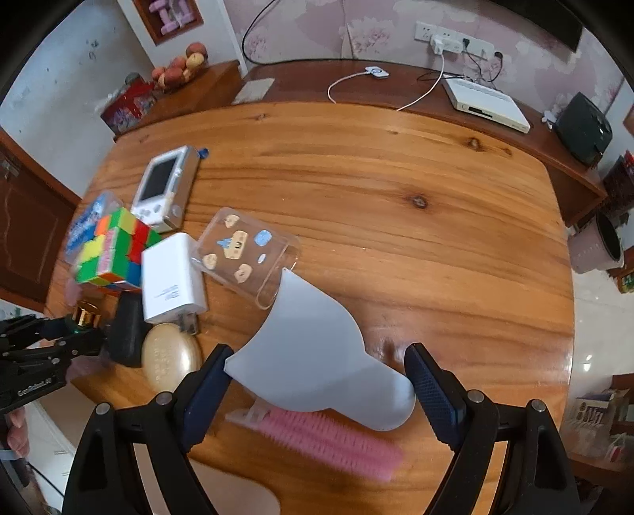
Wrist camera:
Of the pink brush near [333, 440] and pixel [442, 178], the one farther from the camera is pixel [442, 178].
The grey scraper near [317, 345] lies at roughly 101 mm from the camera.
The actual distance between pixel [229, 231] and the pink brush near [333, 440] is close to 138 mm.
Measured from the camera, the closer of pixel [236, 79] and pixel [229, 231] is pixel [229, 231].
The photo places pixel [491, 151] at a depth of 181 mm.
